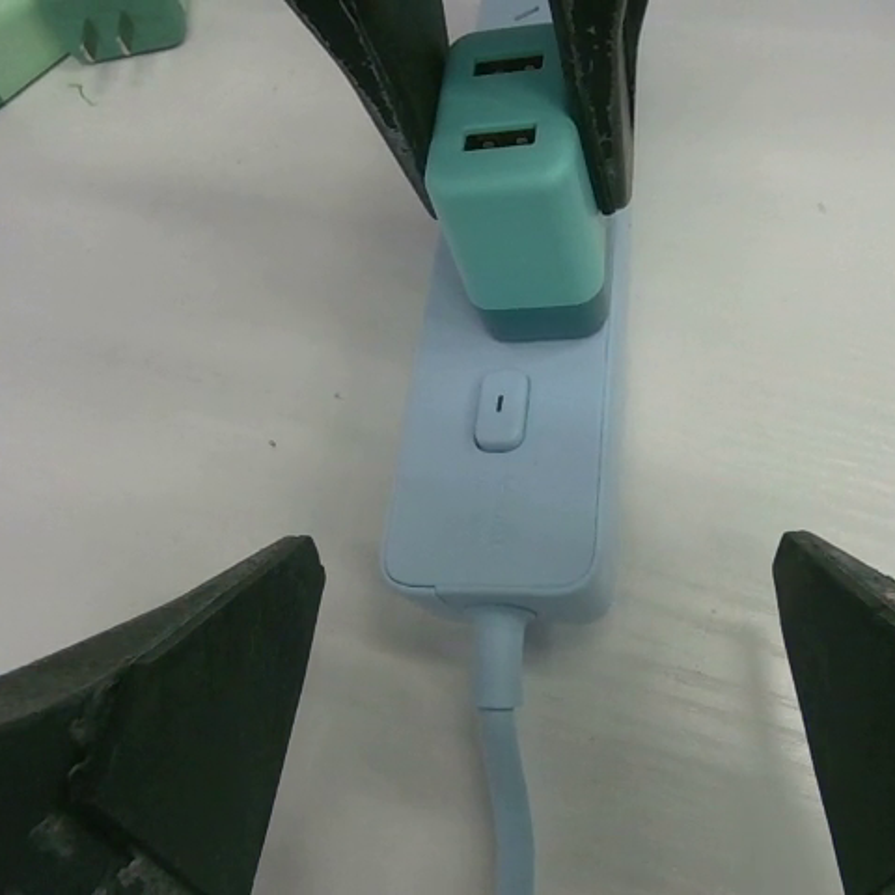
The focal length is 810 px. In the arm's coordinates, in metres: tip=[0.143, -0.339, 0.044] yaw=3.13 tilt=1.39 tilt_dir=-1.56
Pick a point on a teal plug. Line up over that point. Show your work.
Teal plug: pixel (521, 222)
Going straight down, the gripper lands at: (548, 550)
Gap right in the picture ≈ 0.001 m
Gap up in the picture ≈ 0.044 m
Picture right, in the arm's axes = (cos(yaw), sin(yaw)) = (cos(3.13), sin(3.13)) = (-1.000, 0.012)
Picture up, in the arm's axes = (-sin(yaw), cos(yaw)) = (-0.012, -1.000)
Move = gap right × picture right + gap up × picture up = 0.001 × (-1.000, 0.012) + 0.044 × (-0.012, -1.000) = (-0.002, -0.044) m
Goal = tip + move = (0.143, -0.339) + (-0.002, -0.044) = (0.141, -0.383) m
Distance to move = √((-0.002)² + (-0.044)²) = 0.044 m
Lined up before moving (within 0.02 m)? 0.044 ≥ 0.02, so no
